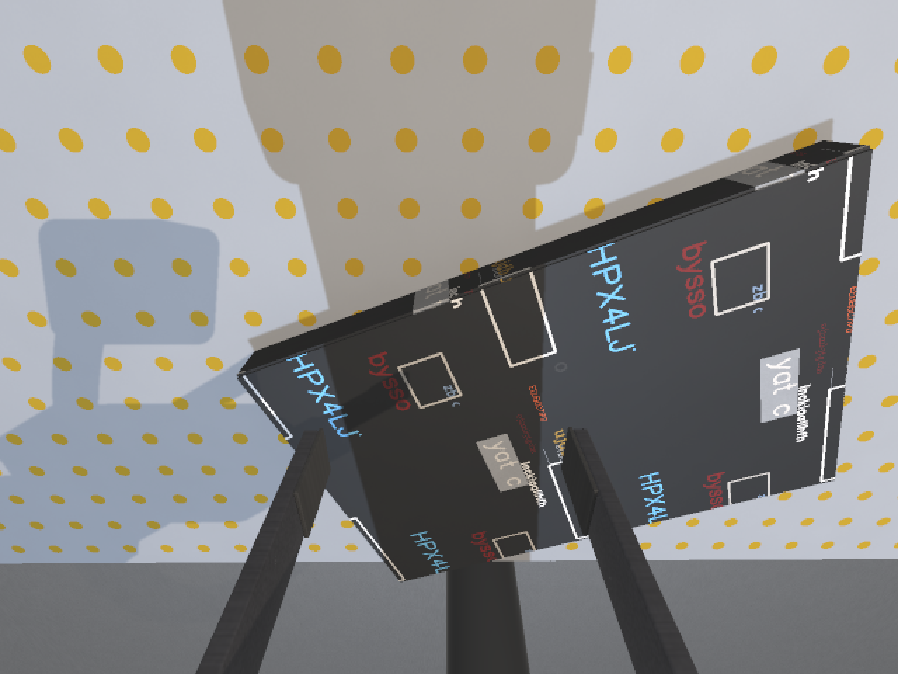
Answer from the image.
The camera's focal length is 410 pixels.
1. Does the end effector need a leftward or rightward shift to align with the book at (604, 344)?
right
2. Does the end effector need a leftward or rightward shift to align with pixel (185, 52)?
left
3. Does the end effector need a leftward or rightward shift to align with pixel (789, 225)?
right
4. Does the end effector need a leftward or rightward shift to align with pixel (477, 218)?
right
5. Forward distance along the tool axis, fingertips to the book at (604, 344)? In cm, please.
6.7 centimeters
6. In its own camera frame, must the tool tip rise or drop to point straight at pixel (477, 218)?
up
7. In the approach direction, what's the distance between the fingertips and pixel (185, 52)? In cm, please.
8.3 centimeters
8. Along the approach axis, how far is pixel (789, 225) ahead of the jaws? In cm, please.
6.5 centimeters
